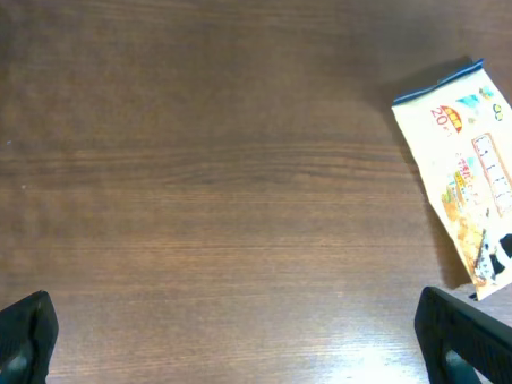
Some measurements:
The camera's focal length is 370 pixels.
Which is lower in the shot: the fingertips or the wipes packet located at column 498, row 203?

the fingertips

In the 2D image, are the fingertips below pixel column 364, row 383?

no

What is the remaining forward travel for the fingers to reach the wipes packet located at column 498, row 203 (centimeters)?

26.3cm

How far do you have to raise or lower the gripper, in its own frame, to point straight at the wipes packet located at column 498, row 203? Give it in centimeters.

11.7cm down

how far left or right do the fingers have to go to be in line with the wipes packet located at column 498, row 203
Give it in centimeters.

27.3cm to the right

